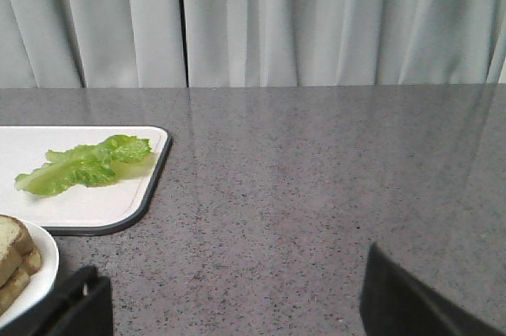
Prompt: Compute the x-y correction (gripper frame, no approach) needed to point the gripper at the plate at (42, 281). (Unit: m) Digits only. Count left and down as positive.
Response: (0.159, 0.140)

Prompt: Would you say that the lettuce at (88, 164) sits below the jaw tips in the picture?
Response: no

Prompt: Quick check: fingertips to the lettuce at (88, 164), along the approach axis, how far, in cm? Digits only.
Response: 37.9

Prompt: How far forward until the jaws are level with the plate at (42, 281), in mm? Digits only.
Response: 209

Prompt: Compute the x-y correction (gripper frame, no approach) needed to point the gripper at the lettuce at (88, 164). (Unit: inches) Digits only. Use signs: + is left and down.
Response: (6.6, 3.7)

